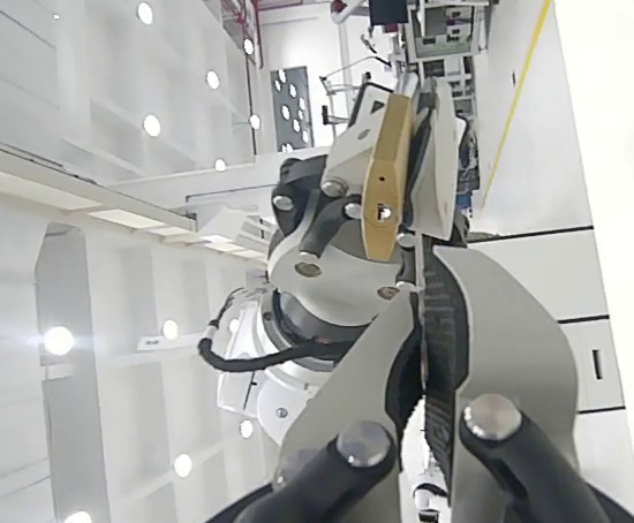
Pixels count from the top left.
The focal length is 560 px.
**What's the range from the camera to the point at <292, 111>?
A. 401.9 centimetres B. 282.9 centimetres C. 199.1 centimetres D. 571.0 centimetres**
D. 571.0 centimetres

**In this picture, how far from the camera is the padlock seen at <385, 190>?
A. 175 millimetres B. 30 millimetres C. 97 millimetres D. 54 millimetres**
A. 175 millimetres

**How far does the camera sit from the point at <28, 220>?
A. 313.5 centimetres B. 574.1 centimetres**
A. 313.5 centimetres

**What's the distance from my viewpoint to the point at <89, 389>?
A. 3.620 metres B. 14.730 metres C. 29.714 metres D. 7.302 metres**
A. 3.620 metres

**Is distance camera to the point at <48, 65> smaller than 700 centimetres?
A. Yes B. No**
A. Yes

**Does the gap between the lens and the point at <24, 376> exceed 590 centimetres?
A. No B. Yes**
A. No

